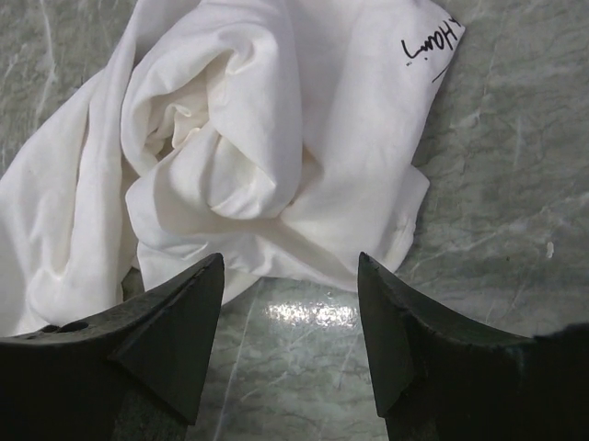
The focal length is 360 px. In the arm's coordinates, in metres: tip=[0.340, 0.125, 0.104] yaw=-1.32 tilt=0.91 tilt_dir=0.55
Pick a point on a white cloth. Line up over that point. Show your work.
White cloth: pixel (248, 130)
Where the gripper would land: (335, 247)
Offset right in the image ≈ -0.023 m
Offset up in the image ≈ 0.059 m
Image right, in the arm's axes = (cos(yaw), sin(yaw)) = (cos(-1.32), sin(-1.32)) = (0.248, -0.969)
Image up, in the arm's axes = (-sin(yaw), cos(yaw)) = (0.969, 0.248)
Move = offset right * image right + offset up * image up = -0.023 * (0.248, -0.969) + 0.059 * (0.969, 0.248) = (0.051, 0.037) m
Target = tip + move = (0.340, 0.125) + (0.051, 0.037) = (0.391, 0.162) m
Length of the move = sqrt(0.051^2 + 0.037^2) = 0.063 m
Lined up before the move (within 0.02 m)? 0.063 >= 0.02, so no
